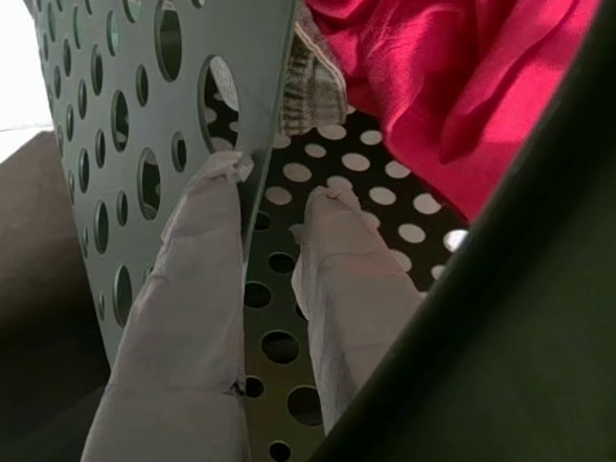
1. What distance separates the spot at pixel (249, 172) from the spot at pixel (36, 233) in metres? Round it. Format: JSON
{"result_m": 0.43}
2. Hey, which is nearer the camera, the spot at pixel (215, 50) or the spot at pixel (36, 233)? Format: JSON
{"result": "spot at pixel (215, 50)"}
3. How far apart are the spot at pixel (137, 65) and the spot at pixel (134, 163) in real space, point to point in metres? Round it. Format: JSON
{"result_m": 0.03}
4. What's the depth to the spot at pixel (176, 74) in metres? Round it. Format: JSON
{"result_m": 0.18}
